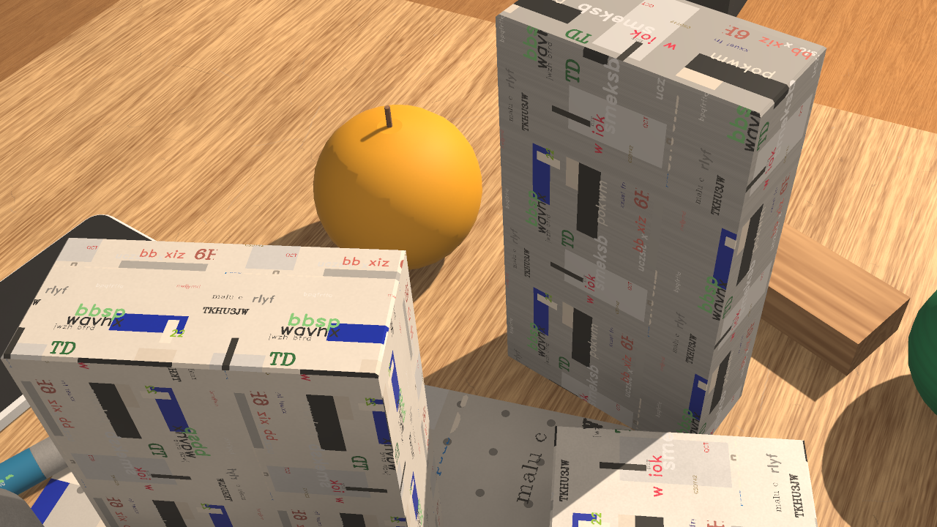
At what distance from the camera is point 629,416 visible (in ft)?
1.269

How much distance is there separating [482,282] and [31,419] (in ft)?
0.669

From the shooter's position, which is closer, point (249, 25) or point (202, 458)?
point (202, 458)

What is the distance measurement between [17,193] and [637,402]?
1.144 ft

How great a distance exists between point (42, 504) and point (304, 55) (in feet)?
1.038

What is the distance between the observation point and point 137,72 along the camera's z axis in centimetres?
59.1

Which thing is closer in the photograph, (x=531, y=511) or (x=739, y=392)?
(x=531, y=511)

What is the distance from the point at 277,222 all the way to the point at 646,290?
0.224m

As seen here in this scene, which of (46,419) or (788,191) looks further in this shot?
(788,191)

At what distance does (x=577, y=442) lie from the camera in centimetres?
34.3

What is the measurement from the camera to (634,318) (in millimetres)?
347

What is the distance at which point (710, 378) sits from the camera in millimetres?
342

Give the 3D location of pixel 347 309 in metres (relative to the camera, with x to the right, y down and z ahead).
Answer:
(-0.028, 0.011, 0.227)

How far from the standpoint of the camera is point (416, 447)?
27.0 cm

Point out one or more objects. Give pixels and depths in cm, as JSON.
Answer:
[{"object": "box", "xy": [645, 197], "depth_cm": 30.6}]

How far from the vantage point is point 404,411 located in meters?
0.248

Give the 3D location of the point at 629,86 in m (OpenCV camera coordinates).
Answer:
(0.047, -0.052, 0.283)

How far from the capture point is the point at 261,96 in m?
0.567
